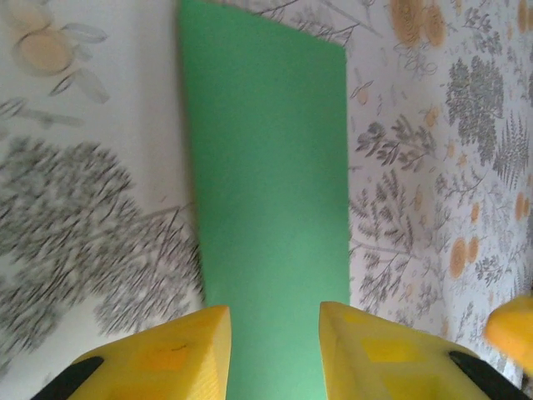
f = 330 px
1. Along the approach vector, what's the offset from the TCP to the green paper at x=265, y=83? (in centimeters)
7.7 cm
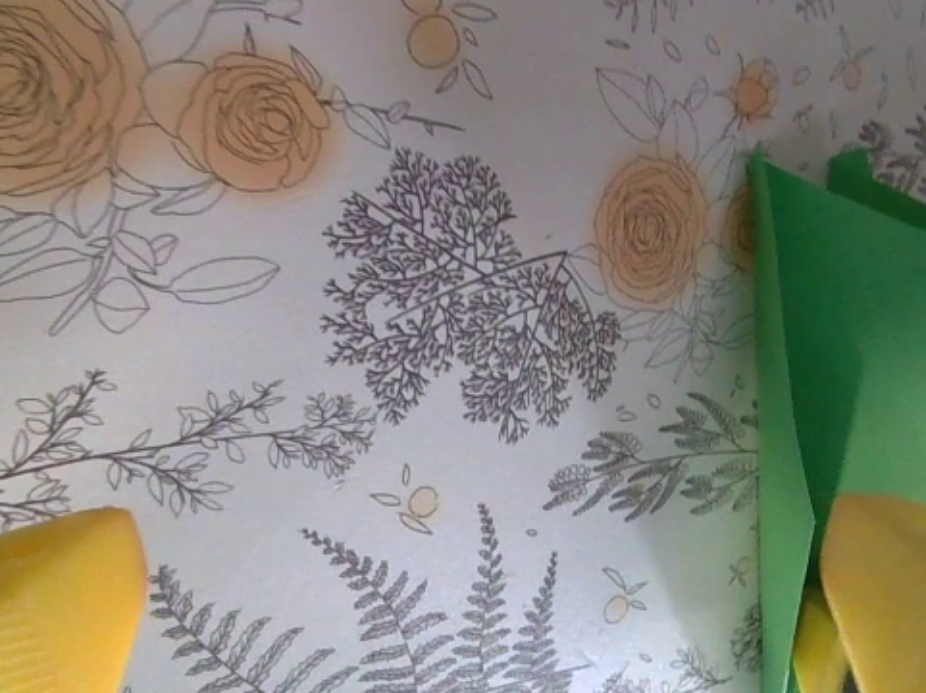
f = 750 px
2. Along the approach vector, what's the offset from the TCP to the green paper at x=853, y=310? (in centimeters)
11.2 cm
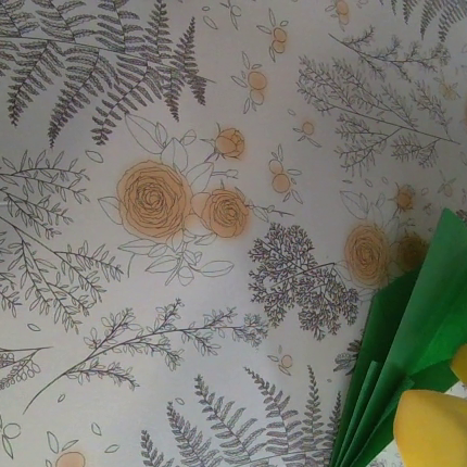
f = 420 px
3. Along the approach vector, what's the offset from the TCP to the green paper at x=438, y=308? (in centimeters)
15.4 cm
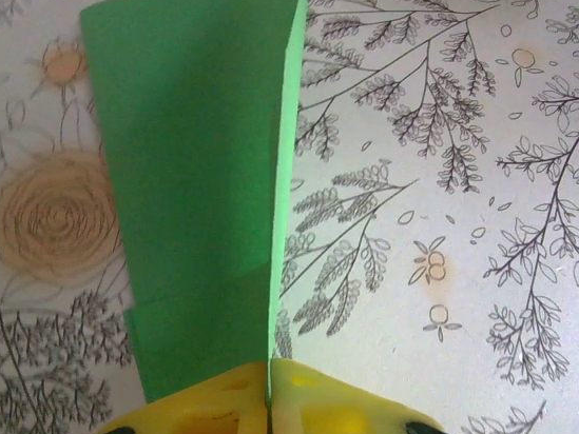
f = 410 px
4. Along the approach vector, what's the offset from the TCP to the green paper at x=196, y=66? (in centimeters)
8.0 cm
